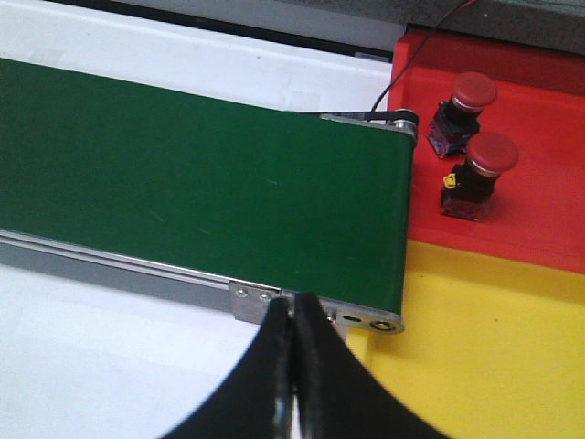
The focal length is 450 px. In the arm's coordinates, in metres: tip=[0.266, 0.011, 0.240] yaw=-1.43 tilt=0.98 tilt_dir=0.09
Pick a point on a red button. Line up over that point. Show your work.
Red button: pixel (492, 151)
Where the gripper would land: below the picture
Gap right in the picture ≈ 0.157 m
Gap up in the picture ≈ 0.189 m
Picture right, in the arm's axes = (cos(yaw), sin(yaw)) = (cos(-1.43), sin(-1.43)) = (0.140, -0.990)
Picture up, in the arm's axes = (-sin(yaw), cos(yaw)) = (0.990, 0.140)
Move = gap right × picture right + gap up × picture up = 0.157 × (0.140, -0.990) + 0.189 × (0.990, 0.140) = (0.209, -0.129) m
New position = tip + move = (0.266, 0.011) + (0.209, -0.129) = (0.475, -0.118) m
Distance to move = √(0.209² + (-0.129)²) = 0.246 m
Lined up to begin with (within 0.02 m)? 0.246 ≥ 0.02, so no
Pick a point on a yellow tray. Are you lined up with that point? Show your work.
Yellow tray: pixel (486, 363)
Where the gripper would land: below the picture
Gap right in the picture ≈ 0.151 m
Gap up in the picture ≈ 0.056 m
Picture right, in the arm's axes = (cos(yaw), sin(yaw)) = (cos(-1.43), sin(-1.43)) = (0.140, -0.990)
Picture up, in the arm's axes = (-sin(yaw), cos(yaw)) = (0.990, 0.140)
Move = gap right × picture right + gap up × picture up = 0.151 × (0.140, -0.990) + 0.056 × (0.990, 0.140) = (0.077, -0.142) m
New position = tip + move = (0.266, 0.011) + (0.077, -0.142) = (0.343, -0.131) m
Distance to move = √(0.077² + (-0.142)²) = 0.162 m
Lined up (within 0.02 m)? 0.162 ≥ 0.02, so no
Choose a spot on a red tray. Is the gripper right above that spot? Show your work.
Red tray: pixel (535, 223)
Where the gripper would land: below the picture
Gap right in the picture ≈ 0.223 m
Gap up in the picture ≈ 0.175 m
Picture right, in the arm's axes = (cos(yaw), sin(yaw)) = (cos(-1.43), sin(-1.43)) = (0.140, -0.990)
Picture up, in the arm's axes = (-sin(yaw), cos(yaw)) = (0.990, 0.140)
Move = gap right × picture right + gap up × picture up = 0.223 × (0.140, -0.990) + 0.175 × (0.990, 0.140) = (0.204, -0.196) m
New position = tip + move = (0.266, 0.011) + (0.204, -0.196) = (0.470, -0.185) m
Distance to move = √(0.204² + (-0.196)²) = 0.283 m
Lined up (within 0.02 m)? 0.283 ≥ 0.02, so no
